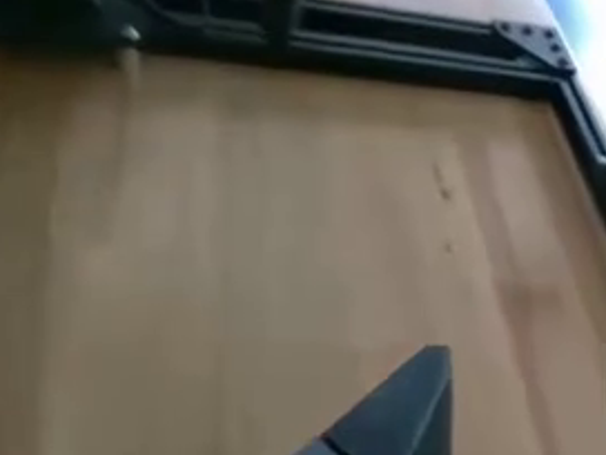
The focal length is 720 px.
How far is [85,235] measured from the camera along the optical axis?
0.406m

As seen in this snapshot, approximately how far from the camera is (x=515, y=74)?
21.44 inches

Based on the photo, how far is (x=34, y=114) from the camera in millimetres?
462

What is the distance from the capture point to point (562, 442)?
13.71 inches

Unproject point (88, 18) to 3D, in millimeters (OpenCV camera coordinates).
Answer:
(-129, -130, 493)

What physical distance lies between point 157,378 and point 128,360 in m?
0.016

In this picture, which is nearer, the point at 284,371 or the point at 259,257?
the point at 284,371

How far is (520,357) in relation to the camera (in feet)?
1.252

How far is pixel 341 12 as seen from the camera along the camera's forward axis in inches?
22.13

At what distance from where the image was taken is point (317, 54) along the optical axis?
1.726 ft

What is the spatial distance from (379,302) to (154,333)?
4.54 inches

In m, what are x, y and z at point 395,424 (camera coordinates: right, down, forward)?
(0.010, 0.021, 0.076)

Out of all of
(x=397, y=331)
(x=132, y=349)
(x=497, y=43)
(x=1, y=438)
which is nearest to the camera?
(x=1, y=438)

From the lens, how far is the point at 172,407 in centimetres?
34.3

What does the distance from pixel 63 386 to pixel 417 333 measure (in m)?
0.169

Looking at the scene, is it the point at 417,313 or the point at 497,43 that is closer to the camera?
the point at 417,313

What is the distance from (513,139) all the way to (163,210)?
25.2 cm

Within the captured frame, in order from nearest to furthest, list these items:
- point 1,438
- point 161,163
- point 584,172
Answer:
1. point 1,438
2. point 161,163
3. point 584,172

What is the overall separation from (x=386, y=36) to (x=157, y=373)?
334 mm

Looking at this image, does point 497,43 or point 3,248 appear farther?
point 497,43

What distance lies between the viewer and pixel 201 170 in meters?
0.450

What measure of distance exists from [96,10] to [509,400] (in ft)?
1.152

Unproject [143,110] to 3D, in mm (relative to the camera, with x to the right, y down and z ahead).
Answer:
(-94, -72, 480)
